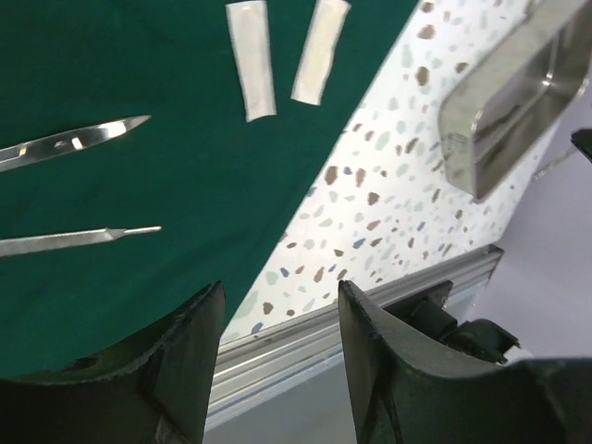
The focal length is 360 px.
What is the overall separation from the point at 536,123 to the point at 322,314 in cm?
39.2

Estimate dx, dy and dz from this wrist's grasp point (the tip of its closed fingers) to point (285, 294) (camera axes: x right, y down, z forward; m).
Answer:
(-0.009, 0.048, 0.226)

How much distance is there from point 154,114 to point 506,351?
1.688 ft

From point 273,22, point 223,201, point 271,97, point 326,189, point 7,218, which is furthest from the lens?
point 326,189

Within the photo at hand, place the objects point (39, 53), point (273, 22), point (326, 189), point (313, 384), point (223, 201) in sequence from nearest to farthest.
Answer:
point (39, 53) → point (273, 22) → point (223, 201) → point (326, 189) → point (313, 384)

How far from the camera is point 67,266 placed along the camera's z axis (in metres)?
0.22

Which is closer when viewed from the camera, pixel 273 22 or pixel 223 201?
pixel 273 22

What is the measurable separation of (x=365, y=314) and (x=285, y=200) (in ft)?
0.68

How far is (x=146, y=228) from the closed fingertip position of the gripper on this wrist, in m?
0.13

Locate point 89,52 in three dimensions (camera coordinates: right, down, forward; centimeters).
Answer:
(-10.5, -8.5, 17.5)

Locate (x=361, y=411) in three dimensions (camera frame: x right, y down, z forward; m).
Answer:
(0.016, 0.051, 0.098)

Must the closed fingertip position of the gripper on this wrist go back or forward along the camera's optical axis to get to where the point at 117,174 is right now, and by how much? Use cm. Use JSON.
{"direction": "forward", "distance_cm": 6.3}

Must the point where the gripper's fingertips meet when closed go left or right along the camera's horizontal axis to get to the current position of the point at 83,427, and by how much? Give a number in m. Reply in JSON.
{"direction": "left", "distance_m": 0.024}

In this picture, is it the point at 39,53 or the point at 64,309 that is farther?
the point at 64,309

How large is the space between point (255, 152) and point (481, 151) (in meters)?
0.35

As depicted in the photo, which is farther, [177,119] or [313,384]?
[313,384]

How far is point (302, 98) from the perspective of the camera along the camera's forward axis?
26.3cm

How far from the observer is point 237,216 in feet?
0.92

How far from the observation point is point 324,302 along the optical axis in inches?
16.87

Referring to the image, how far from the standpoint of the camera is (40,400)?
0.04 m

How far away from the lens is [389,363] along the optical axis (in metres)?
0.07

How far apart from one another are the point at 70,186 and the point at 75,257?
0.156ft

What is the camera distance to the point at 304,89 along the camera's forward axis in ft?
0.85

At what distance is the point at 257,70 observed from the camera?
23.1cm

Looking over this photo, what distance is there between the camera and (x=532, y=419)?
34 mm

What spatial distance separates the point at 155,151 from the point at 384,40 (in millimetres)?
197

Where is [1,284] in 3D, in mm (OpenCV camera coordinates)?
(-170, 34, 202)
